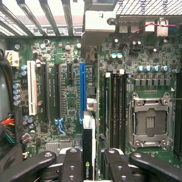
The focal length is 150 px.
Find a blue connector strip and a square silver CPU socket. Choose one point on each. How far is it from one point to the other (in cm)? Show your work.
Blue connector strip: pixel (82, 91), depth ≈ 24.4 cm
Square silver CPU socket: pixel (150, 121), depth ≈ 25.4 cm
Offset across the image ≈ 12.7 cm
Depth offset = 25.4 - 24.4 = 1.0 cm
Straight-line distance = sqrt(offset across the image^2 + depth offset^2) = sqrt(12.7^2 + 1.0^2) = 12.7 cm
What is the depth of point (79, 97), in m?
0.250
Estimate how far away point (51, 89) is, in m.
0.248
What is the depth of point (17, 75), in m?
0.244
